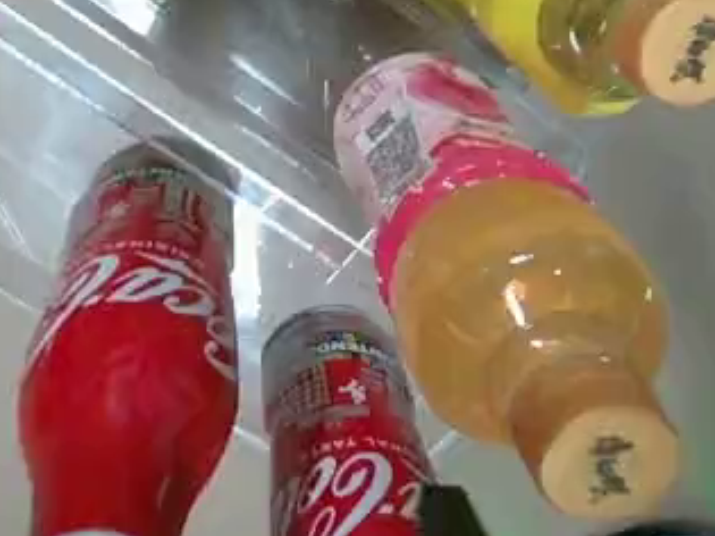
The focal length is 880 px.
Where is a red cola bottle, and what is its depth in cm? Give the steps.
Pixel: (130, 396)
Endpoints: (19, 413), (217, 463)
Size in pixels = √((217 - 19)² + (463 - 413)²) = 204 px
True size ≈ 4.5 cm
Distance = focal length × true size / size in pixels = 880 × 4.5 / 204 = 19.4 cm
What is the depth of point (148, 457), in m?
0.18
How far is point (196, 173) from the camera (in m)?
0.28
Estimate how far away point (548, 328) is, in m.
0.20
